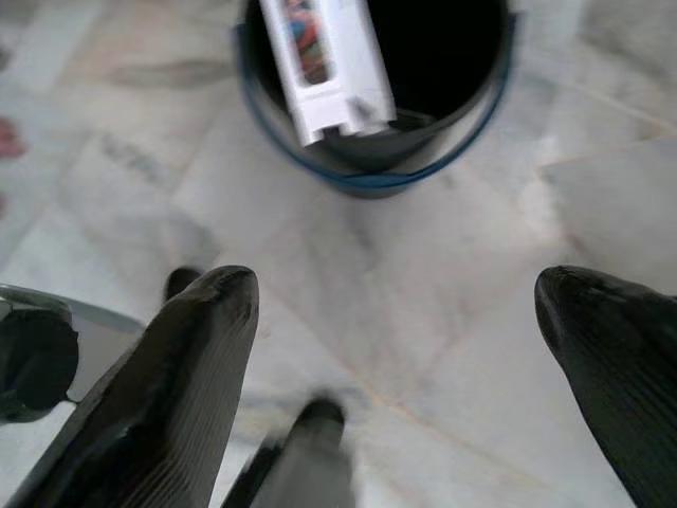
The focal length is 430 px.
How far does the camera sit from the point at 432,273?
678mm

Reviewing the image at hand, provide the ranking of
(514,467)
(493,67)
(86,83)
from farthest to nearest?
(86,83), (514,467), (493,67)

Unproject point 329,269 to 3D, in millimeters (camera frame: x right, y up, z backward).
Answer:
(-9, -33, -690)

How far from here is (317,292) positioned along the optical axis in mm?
685

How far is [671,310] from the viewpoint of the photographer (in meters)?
0.07

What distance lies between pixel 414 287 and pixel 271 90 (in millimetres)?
366

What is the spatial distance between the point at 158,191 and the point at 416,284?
1.516 feet

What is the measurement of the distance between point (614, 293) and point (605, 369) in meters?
0.01

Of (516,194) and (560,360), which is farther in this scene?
(516,194)

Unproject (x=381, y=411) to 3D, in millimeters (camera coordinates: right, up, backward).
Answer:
(70, -244, -648)

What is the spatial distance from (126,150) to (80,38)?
0.29 m

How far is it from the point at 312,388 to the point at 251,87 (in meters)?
0.44

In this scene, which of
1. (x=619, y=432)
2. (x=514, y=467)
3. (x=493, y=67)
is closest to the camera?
(x=619, y=432)

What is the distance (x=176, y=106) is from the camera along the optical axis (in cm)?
79.1

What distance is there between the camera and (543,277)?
0.318 feet

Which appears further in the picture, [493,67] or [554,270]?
[493,67]

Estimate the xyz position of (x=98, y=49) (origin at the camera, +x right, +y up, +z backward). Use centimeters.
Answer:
(-46.3, 39.2, -84.6)

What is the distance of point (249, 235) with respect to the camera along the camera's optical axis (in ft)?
2.33

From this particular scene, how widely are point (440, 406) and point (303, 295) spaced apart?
0.27m

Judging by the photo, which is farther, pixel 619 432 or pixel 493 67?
pixel 493 67

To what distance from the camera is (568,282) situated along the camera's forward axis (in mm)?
86

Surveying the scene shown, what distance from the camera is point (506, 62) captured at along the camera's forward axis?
45.0 centimetres

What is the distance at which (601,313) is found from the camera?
7.4cm
